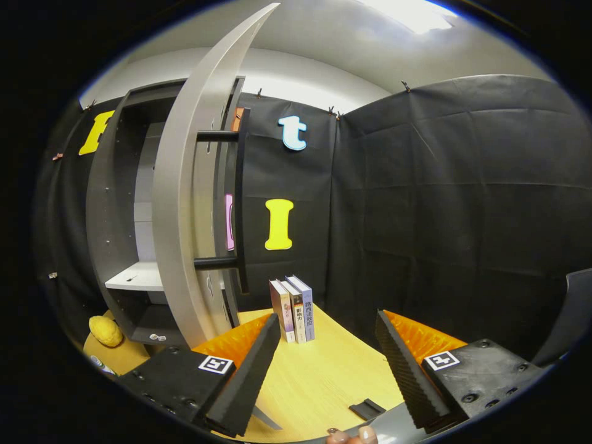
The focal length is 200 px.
which farther the surface at <245, 242> vs the surface at <309, 277>: The surface at <309, 277>.
camera depth of the surface at <478, 150>: 49.8 cm.
distance from camera to the surface at <381, 304>: 92.2 cm.
estimated depth of the surface at <431, 127>: 67.1 cm.
the surface at <419, 132> range from camera: 73.0 cm.
the surface at <319, 153> depth value: 118.1 cm.
